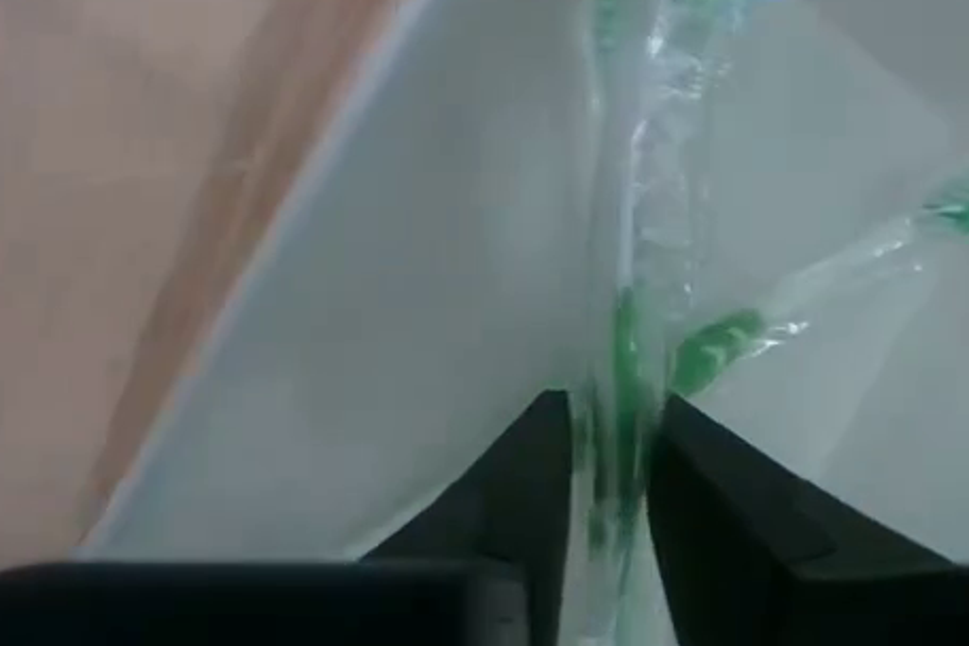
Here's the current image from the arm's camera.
Aligning the TCP with the white tray @ <400, 326> requires a shift to the left.
The white tray @ <400, 326> lies ahead of the gripper tips, along the gripper axis, by 3 cm.
The distance separating the wrapped green toothbrush @ <638, 154> from the fingertips is 6 cm.
